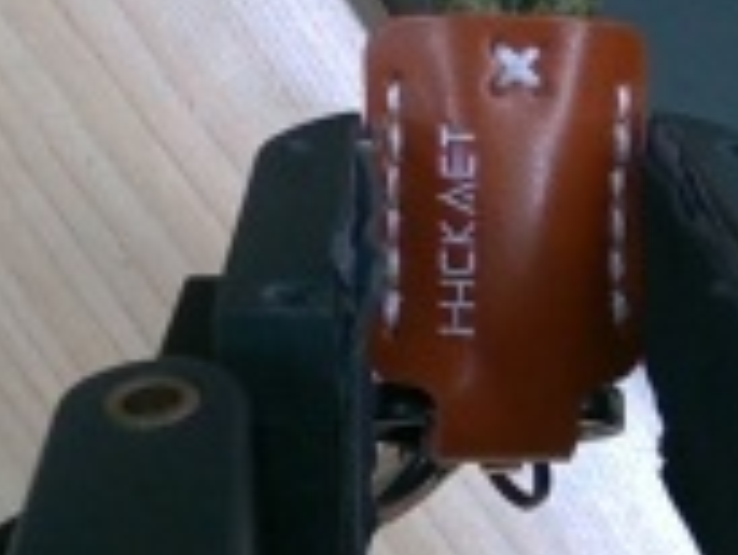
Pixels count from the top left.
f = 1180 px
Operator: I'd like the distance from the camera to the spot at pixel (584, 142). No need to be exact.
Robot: 4 in
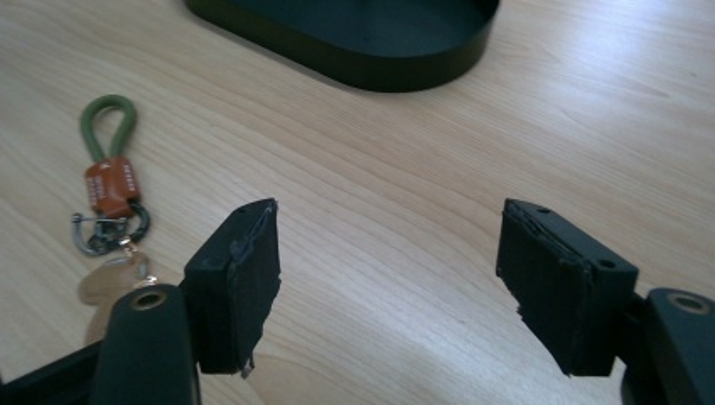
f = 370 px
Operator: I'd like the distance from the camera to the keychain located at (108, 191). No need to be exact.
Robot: 8 in
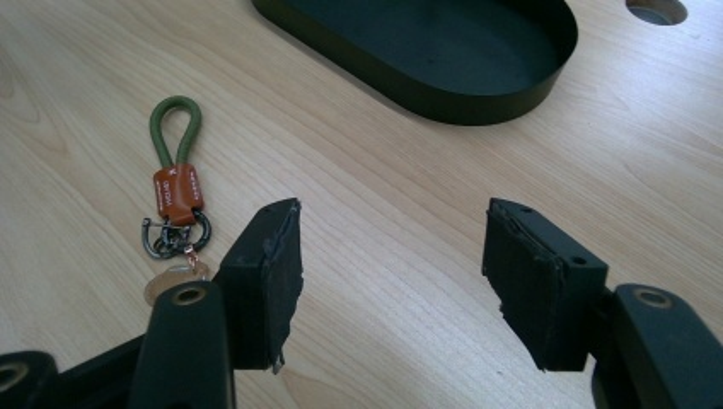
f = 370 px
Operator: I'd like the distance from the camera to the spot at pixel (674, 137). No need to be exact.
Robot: 10 in
